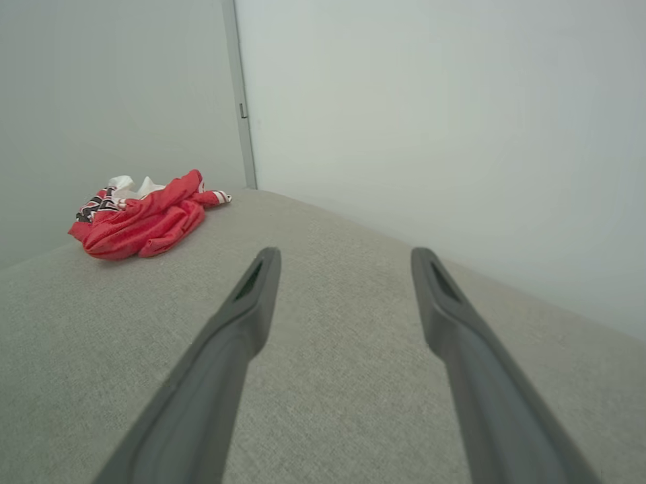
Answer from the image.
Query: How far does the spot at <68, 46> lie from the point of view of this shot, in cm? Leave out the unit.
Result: 54.9
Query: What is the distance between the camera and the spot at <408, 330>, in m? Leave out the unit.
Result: 0.310
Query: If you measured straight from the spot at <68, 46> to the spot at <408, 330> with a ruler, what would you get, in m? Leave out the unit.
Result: 0.695
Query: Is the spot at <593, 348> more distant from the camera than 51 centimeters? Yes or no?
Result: no
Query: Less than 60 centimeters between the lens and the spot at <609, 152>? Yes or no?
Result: yes
